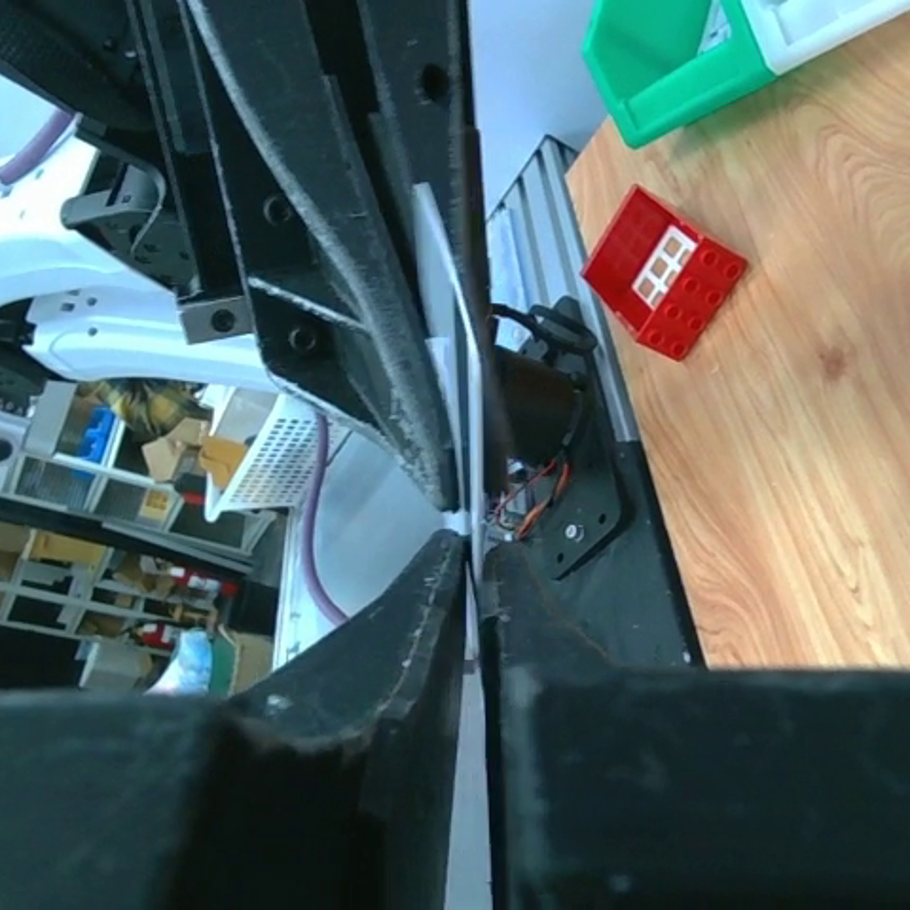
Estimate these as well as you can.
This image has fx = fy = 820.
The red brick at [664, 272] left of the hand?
no
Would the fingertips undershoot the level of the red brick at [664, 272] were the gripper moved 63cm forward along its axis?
no
